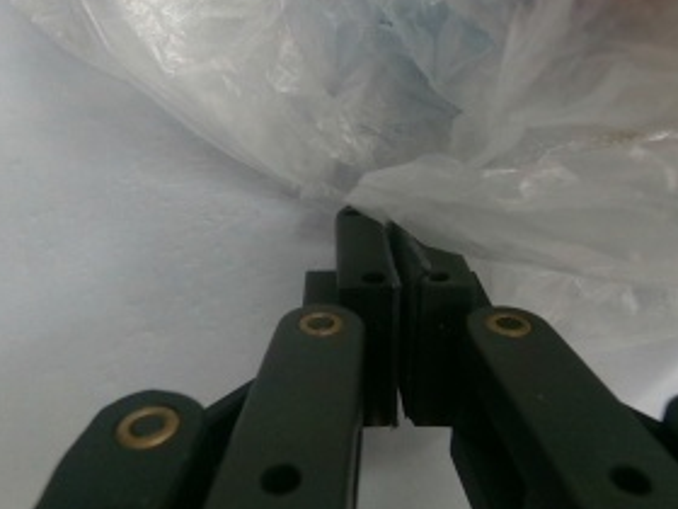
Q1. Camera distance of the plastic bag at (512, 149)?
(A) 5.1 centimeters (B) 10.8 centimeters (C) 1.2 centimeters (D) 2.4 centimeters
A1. B

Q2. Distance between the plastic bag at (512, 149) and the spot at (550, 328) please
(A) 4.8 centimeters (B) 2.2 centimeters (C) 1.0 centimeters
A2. A

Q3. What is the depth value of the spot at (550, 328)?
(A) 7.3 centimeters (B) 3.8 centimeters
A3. A

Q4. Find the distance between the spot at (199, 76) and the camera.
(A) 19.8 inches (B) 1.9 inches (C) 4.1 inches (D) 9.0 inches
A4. C

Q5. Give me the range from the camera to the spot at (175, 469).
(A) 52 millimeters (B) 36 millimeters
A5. A

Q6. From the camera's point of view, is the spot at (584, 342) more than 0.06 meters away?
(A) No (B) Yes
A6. B

